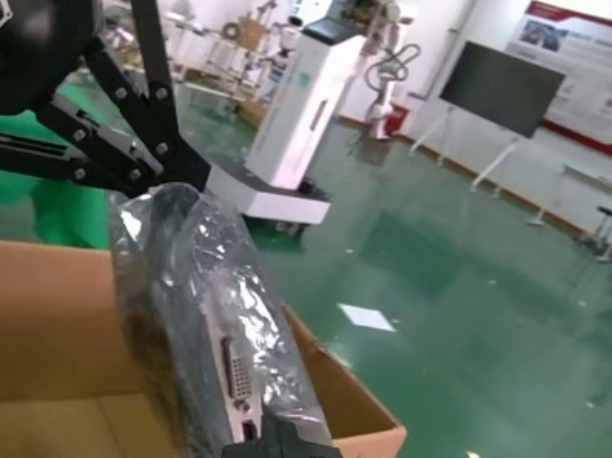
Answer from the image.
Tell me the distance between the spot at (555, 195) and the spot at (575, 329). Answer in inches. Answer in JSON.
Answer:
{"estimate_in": 125.2}
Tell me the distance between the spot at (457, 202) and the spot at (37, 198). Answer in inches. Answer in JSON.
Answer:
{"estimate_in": 211.2}
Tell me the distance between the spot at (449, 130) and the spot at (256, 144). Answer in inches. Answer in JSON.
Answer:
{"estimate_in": 192.1}
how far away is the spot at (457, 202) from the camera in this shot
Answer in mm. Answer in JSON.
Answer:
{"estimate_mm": 6330}
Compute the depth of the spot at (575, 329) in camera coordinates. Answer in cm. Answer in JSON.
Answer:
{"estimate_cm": 409.8}
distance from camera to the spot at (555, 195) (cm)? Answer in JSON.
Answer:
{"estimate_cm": 693.7}
